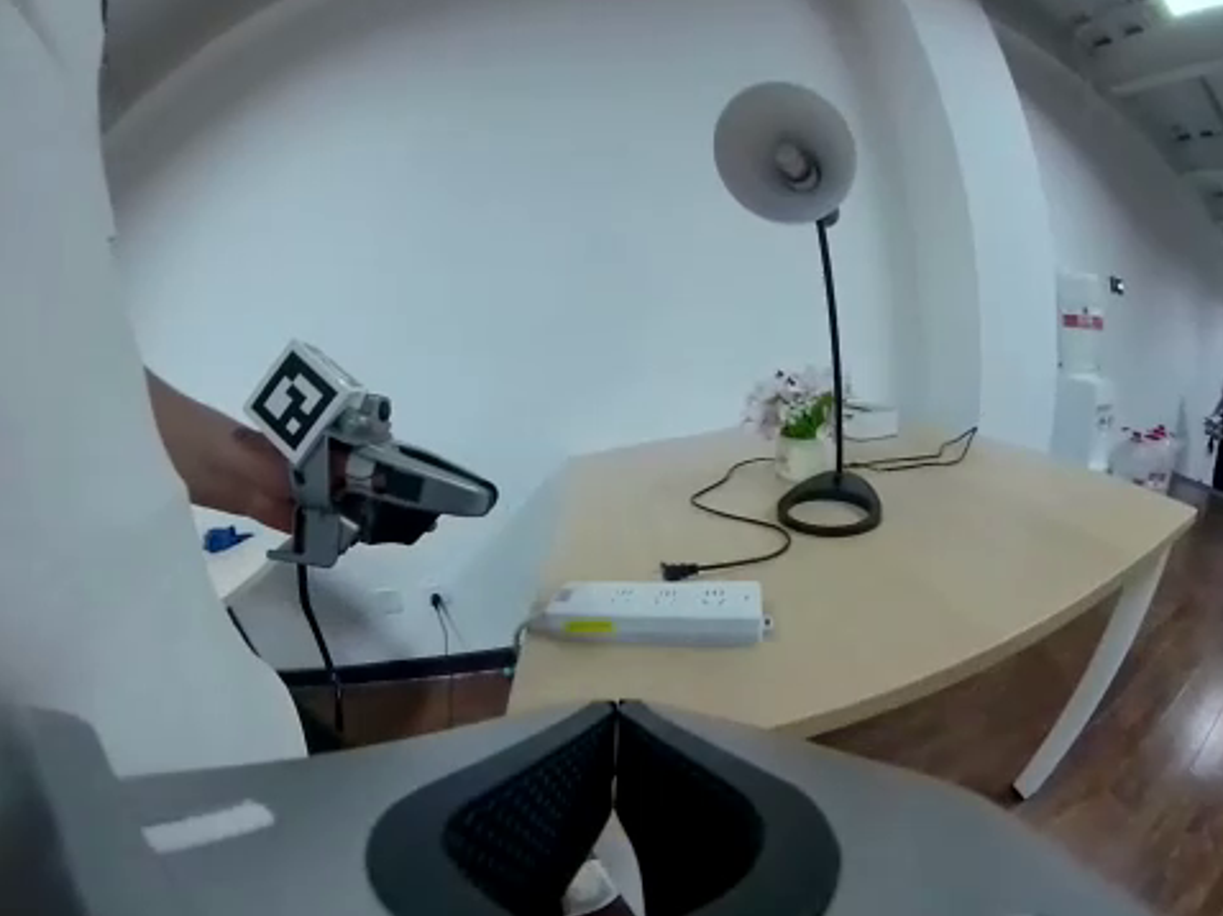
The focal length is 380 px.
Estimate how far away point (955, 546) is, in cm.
37.1
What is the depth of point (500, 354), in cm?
103.1
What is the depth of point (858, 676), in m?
0.252
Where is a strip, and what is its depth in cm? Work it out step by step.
Position in the image: (651, 607)
Endpoints: (533, 614), (763, 614)
Size in pixels = 763 − 533 = 230 px
True size ≈ 21.3 cm
Distance from the camera = focal length × true size / size in pixels = 380 × 21.3 / 230 = 35.2 cm
